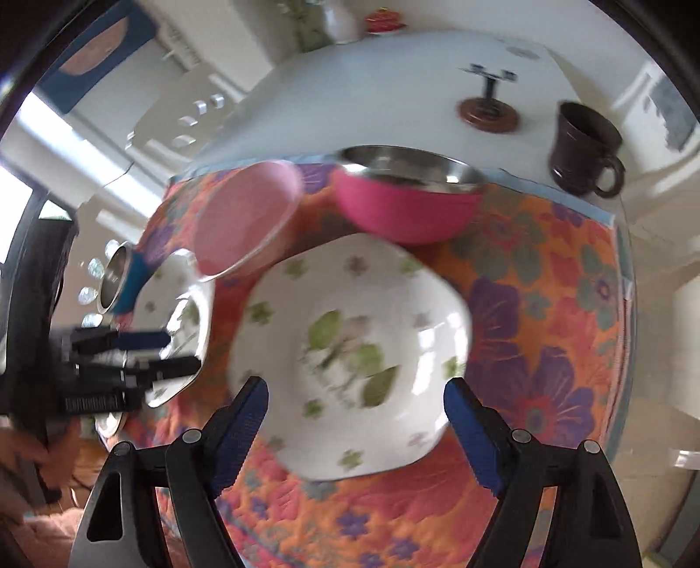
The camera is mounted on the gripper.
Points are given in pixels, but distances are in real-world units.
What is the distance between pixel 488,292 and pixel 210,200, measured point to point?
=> 32.2 cm
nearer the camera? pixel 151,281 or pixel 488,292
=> pixel 488,292
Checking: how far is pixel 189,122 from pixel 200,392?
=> 69.4 cm
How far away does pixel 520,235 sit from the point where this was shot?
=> 23.5 cm
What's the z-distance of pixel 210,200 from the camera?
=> 27.3 cm
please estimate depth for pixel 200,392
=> 27.6 cm
